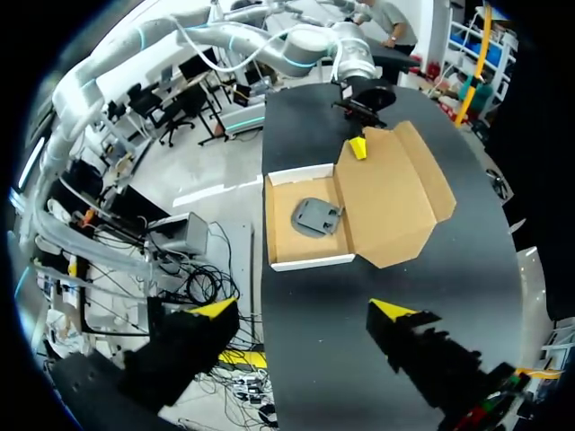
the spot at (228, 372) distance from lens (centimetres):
89.0
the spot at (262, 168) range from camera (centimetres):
45.3
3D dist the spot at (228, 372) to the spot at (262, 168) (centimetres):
121.3
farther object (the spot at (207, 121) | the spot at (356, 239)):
spot at (207, 121)
